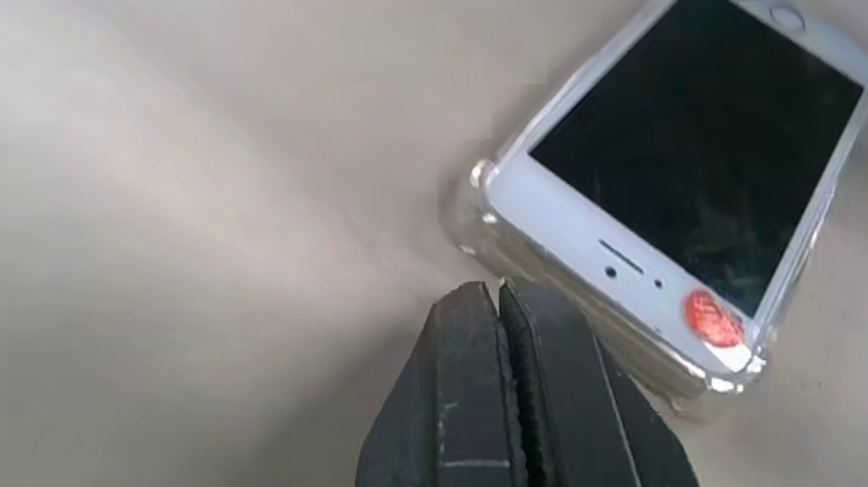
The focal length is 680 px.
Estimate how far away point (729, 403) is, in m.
0.112
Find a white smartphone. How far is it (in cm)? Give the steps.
Pixel: (675, 174)
Edge pixels: (590, 60), (814, 239)
Size in pixels = √((814 − 590)² + (239 − 60)²) = 287 px
Real size ≈ 5.7 cm
Depth = focal length × real size / size in pixels = 680 × 5.7 / 287 = 13.5 cm
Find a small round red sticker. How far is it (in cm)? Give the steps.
Pixel: (709, 319)
Edge pixels: (687, 297), (734, 344)
Size in pixels = √((734 − 687)² + (344 − 297)²) = 66 px
Real size ≈ 1.1 cm
Depth = focal length × real size / size in pixels = 680 × 1.1 / 66 = 11.3 cm
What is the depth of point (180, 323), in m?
0.095
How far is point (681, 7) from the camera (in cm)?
16.0
